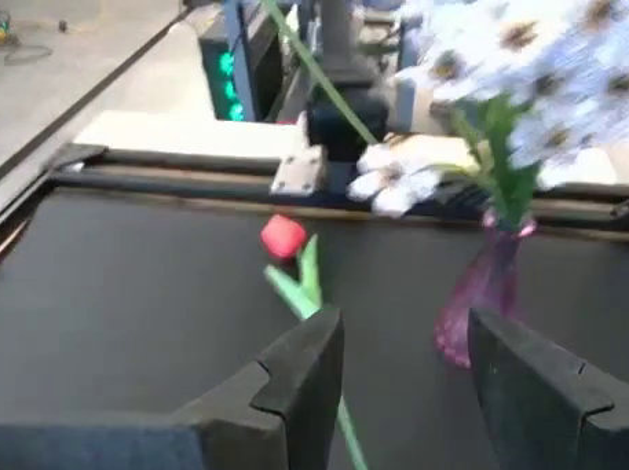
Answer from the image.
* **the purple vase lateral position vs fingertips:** right 7.9 cm
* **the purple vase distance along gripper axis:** 22.1 cm
